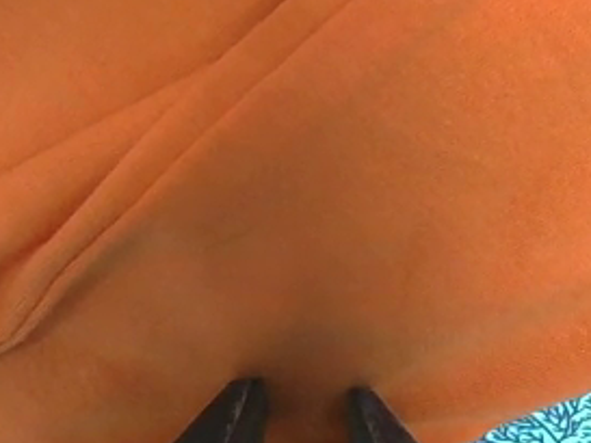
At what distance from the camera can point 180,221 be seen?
0.133m

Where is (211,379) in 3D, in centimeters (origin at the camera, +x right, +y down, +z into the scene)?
(-1.5, 2.7, 14.6)

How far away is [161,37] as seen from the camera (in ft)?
0.412

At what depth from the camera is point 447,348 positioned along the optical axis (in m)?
0.136

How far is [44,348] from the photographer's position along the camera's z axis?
14.6 cm

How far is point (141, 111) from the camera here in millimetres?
128

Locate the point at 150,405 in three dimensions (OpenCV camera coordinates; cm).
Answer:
(-2.6, 3.3, 14.8)

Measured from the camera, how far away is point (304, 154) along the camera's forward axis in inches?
5.04

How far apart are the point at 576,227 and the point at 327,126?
4.0 cm

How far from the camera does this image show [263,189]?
13.1cm

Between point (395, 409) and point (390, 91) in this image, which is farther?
point (395, 409)

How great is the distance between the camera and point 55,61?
0.129 meters

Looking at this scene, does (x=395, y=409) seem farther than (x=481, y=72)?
Yes

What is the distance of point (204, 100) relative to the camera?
0.412 feet

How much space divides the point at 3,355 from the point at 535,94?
0.322 ft

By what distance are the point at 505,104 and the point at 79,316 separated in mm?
77

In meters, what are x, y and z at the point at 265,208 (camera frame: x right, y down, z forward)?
(-0.005, -0.002, 0.132)

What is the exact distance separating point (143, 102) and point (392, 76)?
3.7 cm

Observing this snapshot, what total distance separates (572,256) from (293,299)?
0.044 meters

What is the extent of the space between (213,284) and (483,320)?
1.73 inches
